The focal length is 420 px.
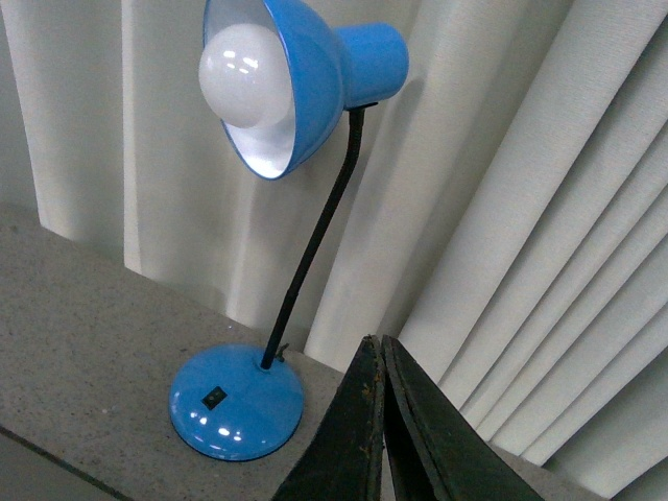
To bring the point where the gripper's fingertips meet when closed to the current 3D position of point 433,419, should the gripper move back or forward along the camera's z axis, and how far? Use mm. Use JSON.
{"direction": "back", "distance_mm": 29}

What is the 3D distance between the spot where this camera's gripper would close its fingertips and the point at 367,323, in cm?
38.4

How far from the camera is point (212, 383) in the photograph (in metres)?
0.424

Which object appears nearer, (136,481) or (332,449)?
(332,449)

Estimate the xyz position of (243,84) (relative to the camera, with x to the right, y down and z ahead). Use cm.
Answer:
(-5.2, -9.8, 23.7)

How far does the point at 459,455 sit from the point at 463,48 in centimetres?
32.0

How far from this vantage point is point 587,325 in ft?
1.245

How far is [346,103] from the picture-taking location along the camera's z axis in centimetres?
28.3

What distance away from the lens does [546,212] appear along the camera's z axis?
0.347 m

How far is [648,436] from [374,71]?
457mm

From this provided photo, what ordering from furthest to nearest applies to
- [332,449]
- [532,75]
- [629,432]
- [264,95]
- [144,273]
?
1. [144,273]
2. [629,432]
3. [532,75]
4. [264,95]
5. [332,449]

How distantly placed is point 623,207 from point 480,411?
27.4 centimetres

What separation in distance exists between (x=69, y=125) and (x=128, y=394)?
330 mm

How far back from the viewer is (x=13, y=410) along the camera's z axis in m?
0.373

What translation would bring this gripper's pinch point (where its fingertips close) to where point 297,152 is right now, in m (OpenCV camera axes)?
(-0.029, -0.081, 0.137)

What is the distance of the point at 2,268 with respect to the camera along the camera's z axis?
19.89 inches

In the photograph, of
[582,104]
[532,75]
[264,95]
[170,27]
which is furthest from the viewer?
[170,27]

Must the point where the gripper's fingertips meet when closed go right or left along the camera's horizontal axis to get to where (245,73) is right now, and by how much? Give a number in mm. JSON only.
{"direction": "left", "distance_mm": 58}

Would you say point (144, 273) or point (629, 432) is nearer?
point (629, 432)

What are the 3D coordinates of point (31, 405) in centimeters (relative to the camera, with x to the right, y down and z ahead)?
(-28.1, 13.9, 38.1)

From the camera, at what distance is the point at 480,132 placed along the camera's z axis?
368mm

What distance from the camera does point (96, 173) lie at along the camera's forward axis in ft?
1.804

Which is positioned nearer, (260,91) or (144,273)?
(260,91)

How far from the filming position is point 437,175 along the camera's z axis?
37.2 centimetres

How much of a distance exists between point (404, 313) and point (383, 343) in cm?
41.1

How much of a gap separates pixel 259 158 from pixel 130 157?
0.839 ft

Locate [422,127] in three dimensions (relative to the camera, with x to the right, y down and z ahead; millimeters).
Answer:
(73, -106, 345)
